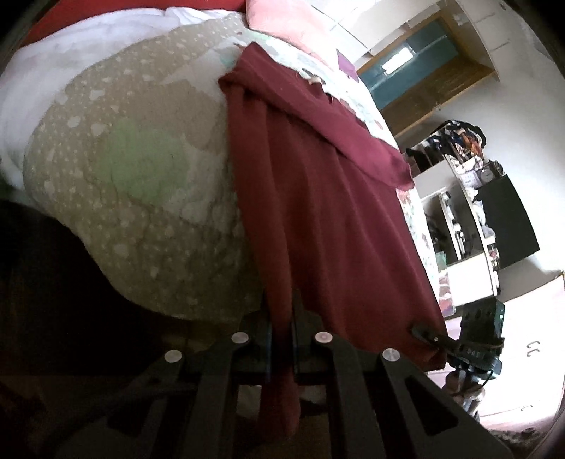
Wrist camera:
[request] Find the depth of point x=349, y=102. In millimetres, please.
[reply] about 506 mm
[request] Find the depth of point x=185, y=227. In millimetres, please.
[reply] about 140 mm
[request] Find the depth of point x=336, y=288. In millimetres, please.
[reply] about 182 mm
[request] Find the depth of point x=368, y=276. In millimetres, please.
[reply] about 212 mm
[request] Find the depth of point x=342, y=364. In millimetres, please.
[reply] about 61 mm
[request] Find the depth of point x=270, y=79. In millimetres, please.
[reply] about 234 mm
